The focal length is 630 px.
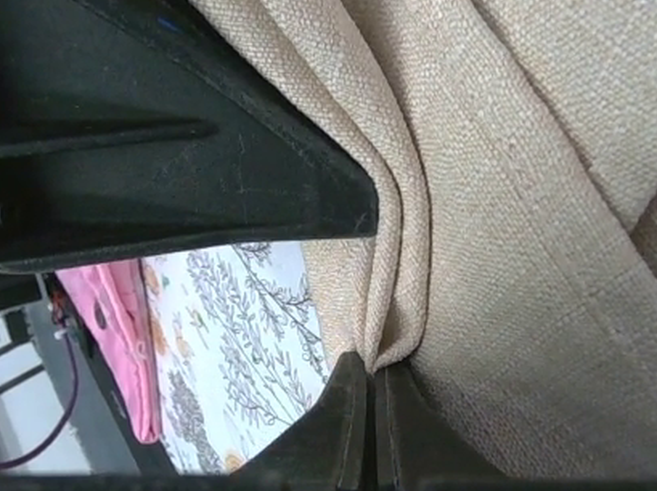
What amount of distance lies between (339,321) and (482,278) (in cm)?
4.2

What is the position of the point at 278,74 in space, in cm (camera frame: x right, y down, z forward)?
(-0.8, -2.9, 11.0)

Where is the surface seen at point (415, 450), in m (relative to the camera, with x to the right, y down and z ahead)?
(0.012, 0.028, 0.085)

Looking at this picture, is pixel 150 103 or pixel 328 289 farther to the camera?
pixel 328 289

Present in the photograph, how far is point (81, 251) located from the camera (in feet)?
0.401

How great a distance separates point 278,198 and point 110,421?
1.784ft

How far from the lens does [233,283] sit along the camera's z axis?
0.235m

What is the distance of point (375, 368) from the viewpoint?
129mm

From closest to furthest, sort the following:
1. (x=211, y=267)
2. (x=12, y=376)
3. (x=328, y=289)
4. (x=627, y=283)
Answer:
(x=627, y=283) < (x=328, y=289) < (x=211, y=267) < (x=12, y=376)

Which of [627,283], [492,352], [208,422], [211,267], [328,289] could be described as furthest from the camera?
[208,422]

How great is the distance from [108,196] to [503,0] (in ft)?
0.262

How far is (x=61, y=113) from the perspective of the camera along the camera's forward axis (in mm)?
118

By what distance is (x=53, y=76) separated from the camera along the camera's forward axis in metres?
0.114

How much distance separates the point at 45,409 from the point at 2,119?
2.905 m

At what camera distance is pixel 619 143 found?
0.276 ft

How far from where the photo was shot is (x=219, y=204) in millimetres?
122

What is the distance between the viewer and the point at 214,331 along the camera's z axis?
10.57 inches

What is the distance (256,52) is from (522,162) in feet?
0.158

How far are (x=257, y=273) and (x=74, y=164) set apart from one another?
98 mm

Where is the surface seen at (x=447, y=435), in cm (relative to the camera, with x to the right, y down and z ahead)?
(1.8, 2.8, 9.1)

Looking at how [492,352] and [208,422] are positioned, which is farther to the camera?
[208,422]

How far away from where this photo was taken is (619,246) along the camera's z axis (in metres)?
0.086

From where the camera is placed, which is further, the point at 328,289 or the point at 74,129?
the point at 328,289
